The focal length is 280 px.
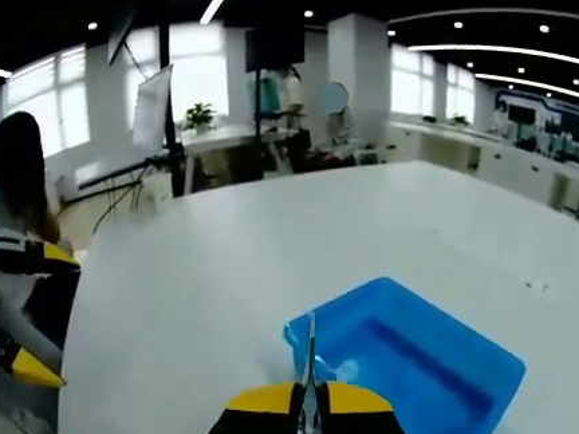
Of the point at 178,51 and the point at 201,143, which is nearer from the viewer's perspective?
the point at 201,143

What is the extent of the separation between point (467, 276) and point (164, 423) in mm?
406

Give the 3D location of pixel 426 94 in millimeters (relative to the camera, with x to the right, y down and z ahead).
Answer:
(2833, -2678, 5109)

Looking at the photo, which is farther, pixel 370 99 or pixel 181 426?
pixel 370 99

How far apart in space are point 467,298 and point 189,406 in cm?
33.7

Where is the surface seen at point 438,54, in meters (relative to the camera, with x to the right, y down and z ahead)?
(3.149, -3.675, 4.834)

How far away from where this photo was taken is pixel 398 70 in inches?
186.41

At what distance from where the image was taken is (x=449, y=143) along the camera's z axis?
3040mm

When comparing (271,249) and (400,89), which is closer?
(271,249)

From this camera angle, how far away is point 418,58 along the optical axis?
4813 mm

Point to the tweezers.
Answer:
[308,351]

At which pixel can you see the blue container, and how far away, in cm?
(424,371), 20.6 cm

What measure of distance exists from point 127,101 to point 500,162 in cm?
464.6

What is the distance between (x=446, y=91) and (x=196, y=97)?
5.155 metres

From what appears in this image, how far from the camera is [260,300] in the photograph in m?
0.323

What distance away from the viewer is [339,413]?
71 mm

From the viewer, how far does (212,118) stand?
306.9 cm

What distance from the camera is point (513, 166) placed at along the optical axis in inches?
73.80

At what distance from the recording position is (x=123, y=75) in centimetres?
328.5
